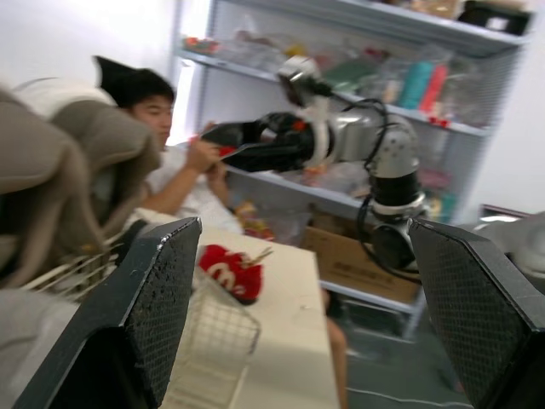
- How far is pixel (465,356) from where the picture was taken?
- about 76 mm
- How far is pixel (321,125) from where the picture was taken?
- about 381 mm
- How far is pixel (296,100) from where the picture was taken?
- about 390 mm
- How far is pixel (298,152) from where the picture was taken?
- about 368 mm
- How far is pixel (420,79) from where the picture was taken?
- about 1367 mm
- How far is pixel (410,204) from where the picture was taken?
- about 433 mm
